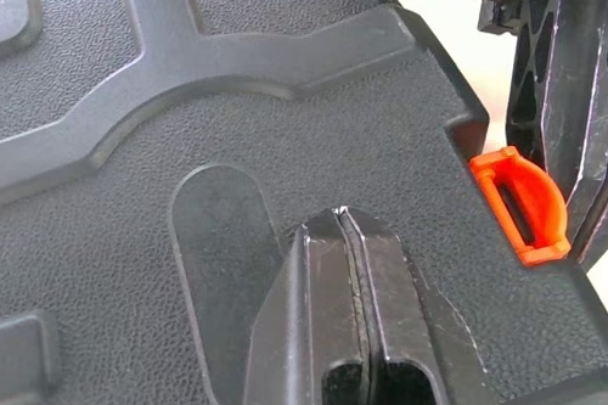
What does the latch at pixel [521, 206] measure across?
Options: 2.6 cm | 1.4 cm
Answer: 1.4 cm
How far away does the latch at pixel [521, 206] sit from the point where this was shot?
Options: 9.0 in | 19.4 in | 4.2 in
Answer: 4.2 in
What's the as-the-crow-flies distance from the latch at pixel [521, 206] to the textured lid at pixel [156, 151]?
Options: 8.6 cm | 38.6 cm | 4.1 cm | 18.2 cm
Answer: 8.6 cm
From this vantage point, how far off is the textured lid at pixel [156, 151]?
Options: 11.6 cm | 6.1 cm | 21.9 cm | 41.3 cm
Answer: 11.6 cm
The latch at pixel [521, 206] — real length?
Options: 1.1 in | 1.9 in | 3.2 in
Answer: 1.1 in
